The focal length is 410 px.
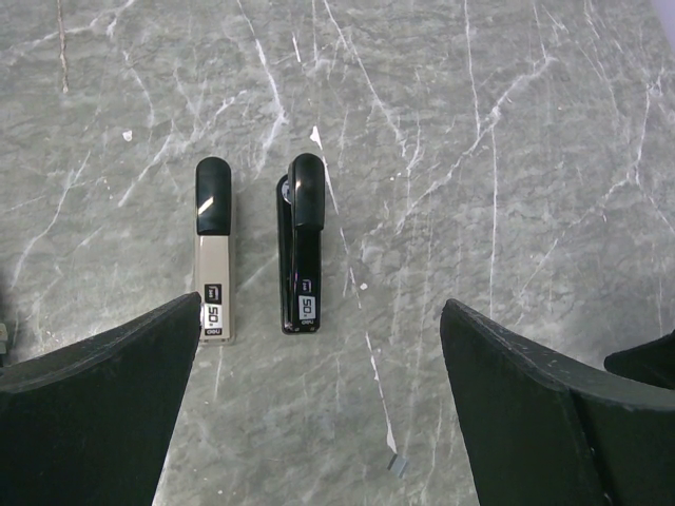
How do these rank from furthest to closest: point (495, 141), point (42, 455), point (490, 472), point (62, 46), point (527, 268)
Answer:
point (495, 141), point (527, 268), point (62, 46), point (490, 472), point (42, 455)

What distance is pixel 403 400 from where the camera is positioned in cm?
37.7

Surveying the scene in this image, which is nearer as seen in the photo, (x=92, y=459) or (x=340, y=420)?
(x=92, y=459)

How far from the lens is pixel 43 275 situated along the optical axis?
0.33m

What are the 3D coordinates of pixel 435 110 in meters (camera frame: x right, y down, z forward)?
(0.114, -0.168, 0.475)

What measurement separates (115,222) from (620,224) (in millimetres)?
563

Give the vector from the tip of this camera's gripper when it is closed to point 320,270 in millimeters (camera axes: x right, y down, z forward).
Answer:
(-7, -5, 193)

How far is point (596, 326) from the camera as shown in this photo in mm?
456

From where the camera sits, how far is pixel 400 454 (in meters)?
0.36

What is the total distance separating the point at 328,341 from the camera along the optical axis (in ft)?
1.23

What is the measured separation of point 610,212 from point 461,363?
1.623 feet

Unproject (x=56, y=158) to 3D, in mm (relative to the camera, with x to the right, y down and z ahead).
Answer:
(-242, -84, 353)

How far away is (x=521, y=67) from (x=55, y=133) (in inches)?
21.03

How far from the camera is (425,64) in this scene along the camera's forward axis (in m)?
0.49

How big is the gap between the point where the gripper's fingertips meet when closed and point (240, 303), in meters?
0.23

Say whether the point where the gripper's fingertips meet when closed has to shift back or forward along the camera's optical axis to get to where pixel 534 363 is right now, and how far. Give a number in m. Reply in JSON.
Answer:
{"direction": "back", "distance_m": 0.062}

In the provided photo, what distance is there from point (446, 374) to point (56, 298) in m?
0.34

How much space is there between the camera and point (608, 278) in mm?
478

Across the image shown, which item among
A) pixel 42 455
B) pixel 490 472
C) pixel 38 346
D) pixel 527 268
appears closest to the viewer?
pixel 42 455

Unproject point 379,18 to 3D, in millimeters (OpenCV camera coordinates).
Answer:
(51, -283, 489)

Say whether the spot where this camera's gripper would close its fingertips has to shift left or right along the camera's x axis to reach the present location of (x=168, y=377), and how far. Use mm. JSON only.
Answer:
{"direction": "left", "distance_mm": 44}

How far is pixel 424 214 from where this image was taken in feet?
1.43

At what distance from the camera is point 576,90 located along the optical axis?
1.798 feet

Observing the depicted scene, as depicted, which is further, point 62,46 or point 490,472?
point 62,46

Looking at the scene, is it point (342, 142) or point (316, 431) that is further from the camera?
point (342, 142)

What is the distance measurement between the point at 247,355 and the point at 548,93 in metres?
0.50

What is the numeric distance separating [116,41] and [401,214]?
326 mm
